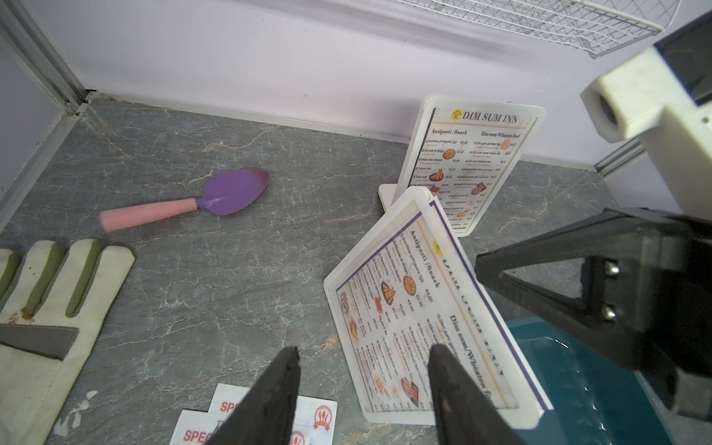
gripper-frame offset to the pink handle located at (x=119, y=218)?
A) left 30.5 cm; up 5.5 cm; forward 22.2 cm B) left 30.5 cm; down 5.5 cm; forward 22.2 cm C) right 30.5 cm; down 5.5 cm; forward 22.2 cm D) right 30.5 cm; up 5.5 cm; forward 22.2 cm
B
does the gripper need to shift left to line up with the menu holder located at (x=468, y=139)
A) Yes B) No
B
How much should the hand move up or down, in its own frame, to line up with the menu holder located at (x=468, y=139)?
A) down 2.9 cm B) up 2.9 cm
B
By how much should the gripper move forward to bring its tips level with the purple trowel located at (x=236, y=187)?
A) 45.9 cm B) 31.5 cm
B
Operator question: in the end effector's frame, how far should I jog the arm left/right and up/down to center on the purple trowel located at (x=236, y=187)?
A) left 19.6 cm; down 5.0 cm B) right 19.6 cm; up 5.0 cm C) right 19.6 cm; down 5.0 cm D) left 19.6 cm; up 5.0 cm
A
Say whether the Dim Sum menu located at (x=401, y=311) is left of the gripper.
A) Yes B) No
B
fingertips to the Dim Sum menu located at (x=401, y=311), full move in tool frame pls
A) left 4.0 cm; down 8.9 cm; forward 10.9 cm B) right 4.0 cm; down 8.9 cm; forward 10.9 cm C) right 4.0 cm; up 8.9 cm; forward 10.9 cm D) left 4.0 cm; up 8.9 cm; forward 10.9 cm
B
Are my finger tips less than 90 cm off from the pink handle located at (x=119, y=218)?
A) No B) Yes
B
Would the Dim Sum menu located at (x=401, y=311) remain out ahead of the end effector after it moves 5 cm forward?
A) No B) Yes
B
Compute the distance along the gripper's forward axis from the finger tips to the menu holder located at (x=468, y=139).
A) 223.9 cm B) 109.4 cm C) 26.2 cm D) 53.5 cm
C
